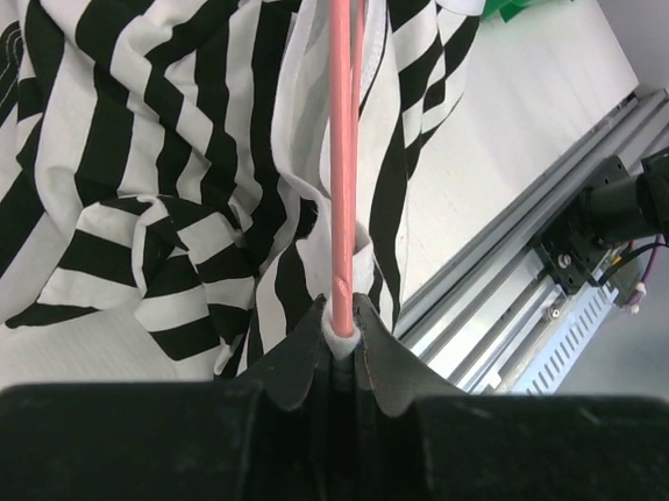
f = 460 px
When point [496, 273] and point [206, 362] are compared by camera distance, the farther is point [496, 273].
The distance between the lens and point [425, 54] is 9.9 inches.
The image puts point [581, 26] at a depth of 22.1 inches.
